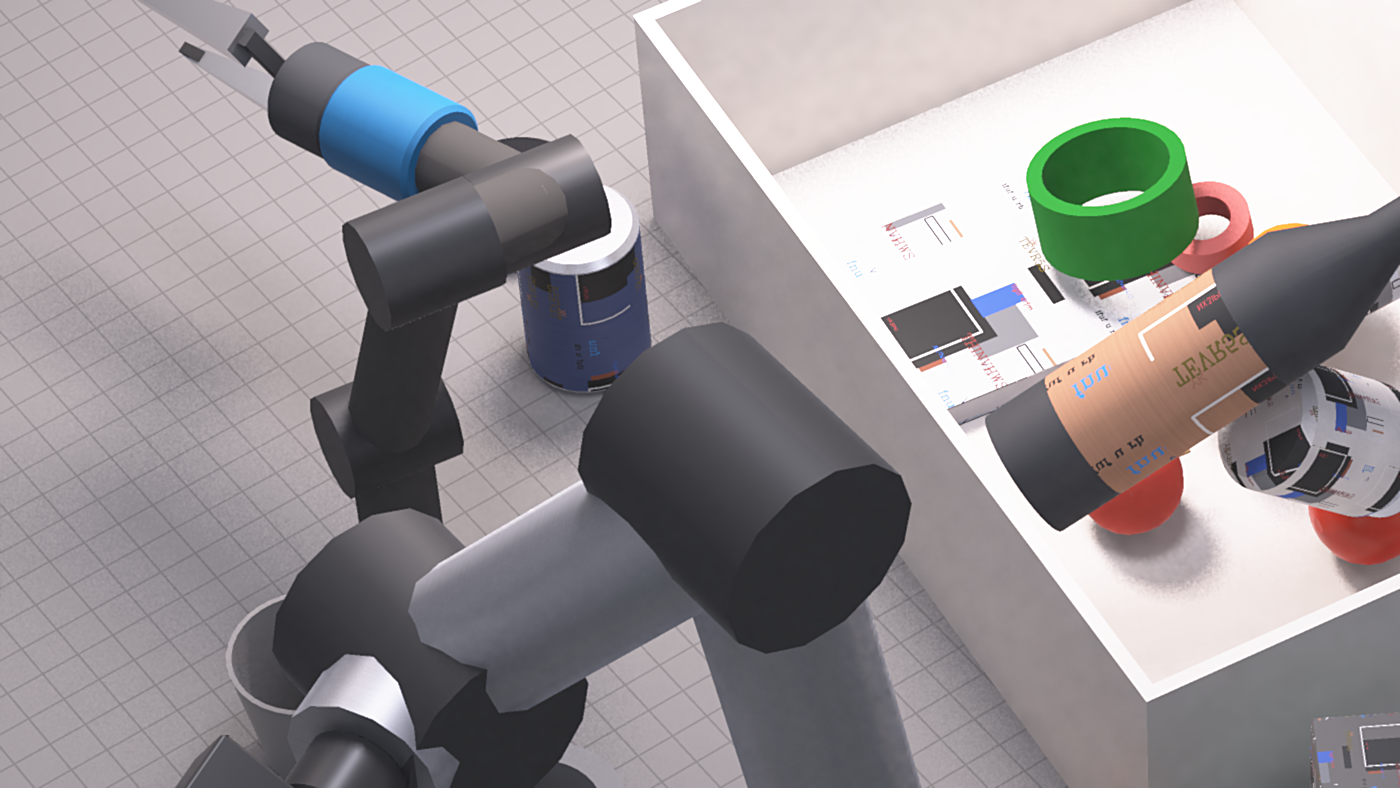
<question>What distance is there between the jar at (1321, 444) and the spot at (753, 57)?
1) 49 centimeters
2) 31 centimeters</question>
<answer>1</answer>
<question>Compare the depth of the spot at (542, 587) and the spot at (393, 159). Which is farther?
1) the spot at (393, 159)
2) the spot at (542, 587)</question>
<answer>1</answer>
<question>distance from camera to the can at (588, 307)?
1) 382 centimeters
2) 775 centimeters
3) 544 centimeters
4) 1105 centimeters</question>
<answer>1</answer>
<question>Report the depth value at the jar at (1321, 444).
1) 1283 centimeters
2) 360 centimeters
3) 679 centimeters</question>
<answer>2</answer>
